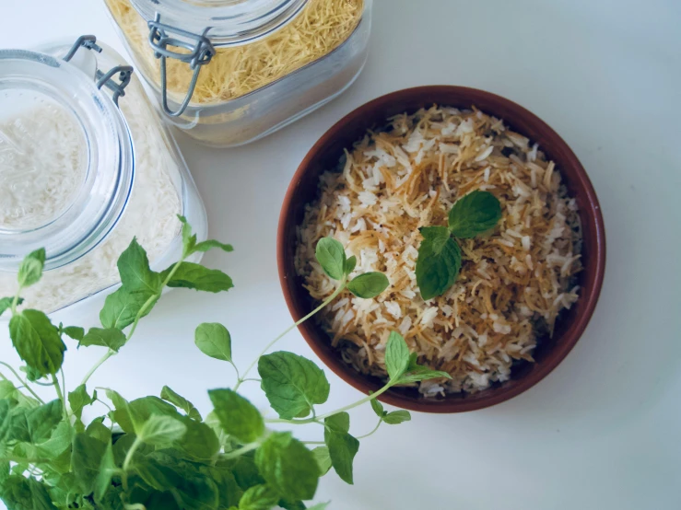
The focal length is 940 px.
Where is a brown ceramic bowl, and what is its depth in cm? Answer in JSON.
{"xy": [517, 124], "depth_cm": 51.1}
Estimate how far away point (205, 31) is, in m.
0.43
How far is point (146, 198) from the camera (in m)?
0.47
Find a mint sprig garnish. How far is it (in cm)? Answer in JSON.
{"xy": [446, 244], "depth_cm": 46.9}
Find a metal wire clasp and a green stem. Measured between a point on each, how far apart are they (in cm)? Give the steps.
Metal wire clasp: pixel (191, 57), depth ≈ 42.6 cm
Green stem: pixel (334, 411), depth ≈ 43.5 cm
Gap across the image ≈ 17.5 cm
Depth gap = 43.5 - 42.6 = 0.9 cm
Total distance = √(gap across the image² + depth gap²) = √(17.5² + 0.9²) = 17.5 cm
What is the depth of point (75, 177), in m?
0.45
